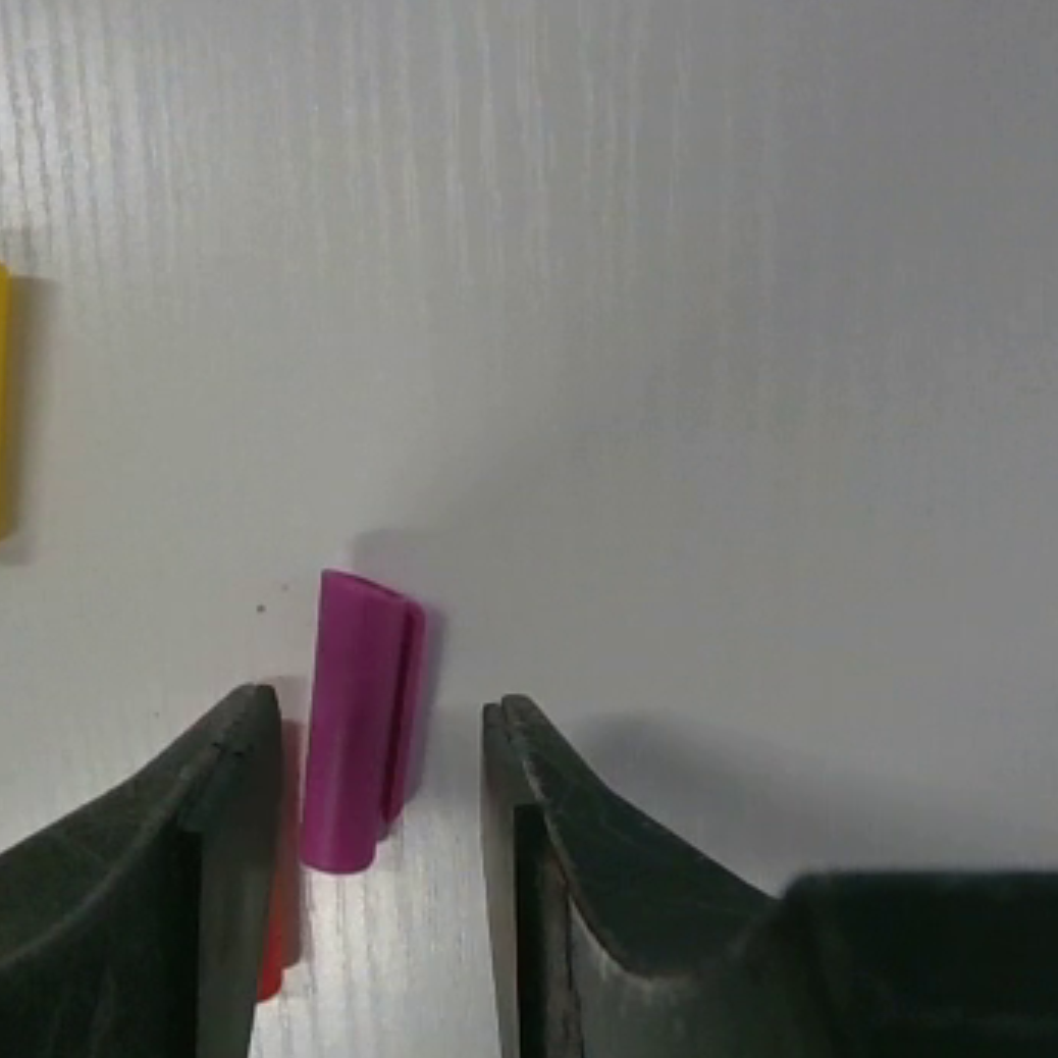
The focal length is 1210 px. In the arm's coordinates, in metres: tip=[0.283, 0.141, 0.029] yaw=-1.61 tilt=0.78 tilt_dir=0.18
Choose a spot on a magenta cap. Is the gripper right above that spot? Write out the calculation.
Magenta cap: at (359, 717)
Going straight down, the gripper lands at: (434, 672)
Offset right in the image ≈ -0.009 m
Offset up in the image ≈ -0.005 m
Image right, in the arm's axes = (cos(yaw), sin(yaw)) = (cos(-1.61), sin(-1.61)) = (-0.039, -0.999)
Image up, in the arm's axes = (-sin(yaw), cos(yaw)) = (0.999, -0.039)
Move = offset right * image right + offset up * image up = -0.009 * (-0.039, -0.999) + (-0.005) * (0.999, -0.039) = (-0.005, 0.009) m
New position = tip + move = (0.283, 0.141) + (-0.005, 0.009) = (0.278, 0.150) m
Distance to move = sqrt((-0.005)^2 + 0.009^2) = 0.010 m
Lined up (within 0.02 m)? 0.010 < 0.02, so yes
